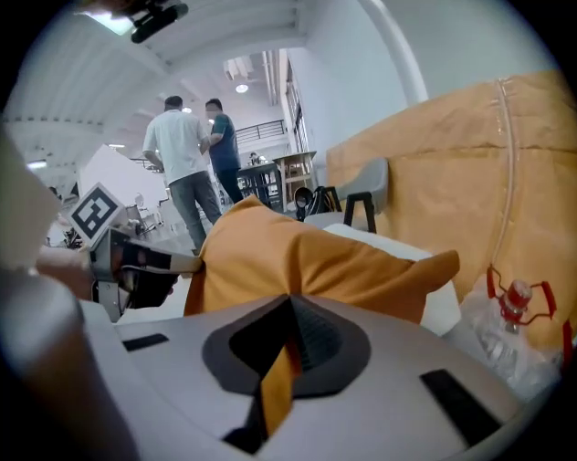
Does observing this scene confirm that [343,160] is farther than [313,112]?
No

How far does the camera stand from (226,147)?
59.10 inches

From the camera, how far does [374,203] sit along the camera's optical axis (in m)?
0.573

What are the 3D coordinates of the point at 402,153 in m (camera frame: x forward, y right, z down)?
(0.516, 0.578, -0.385)

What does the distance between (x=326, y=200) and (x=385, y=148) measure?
2.645 ft

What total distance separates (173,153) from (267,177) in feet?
5.526

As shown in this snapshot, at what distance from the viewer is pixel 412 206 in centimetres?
54.8

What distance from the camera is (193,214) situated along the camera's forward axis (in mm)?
1095

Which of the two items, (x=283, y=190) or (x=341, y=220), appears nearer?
(x=341, y=220)

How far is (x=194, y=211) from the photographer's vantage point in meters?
1.102

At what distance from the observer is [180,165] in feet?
3.000

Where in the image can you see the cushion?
[297, 256]

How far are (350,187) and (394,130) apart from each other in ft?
1.573

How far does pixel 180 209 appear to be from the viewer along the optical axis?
40.74 inches

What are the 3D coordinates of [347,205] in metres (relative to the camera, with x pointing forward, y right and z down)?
(0.580, 0.264, -0.110)

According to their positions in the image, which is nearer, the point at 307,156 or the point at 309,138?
the point at 307,156

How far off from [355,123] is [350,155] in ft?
0.890

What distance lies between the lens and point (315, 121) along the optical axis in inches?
68.26
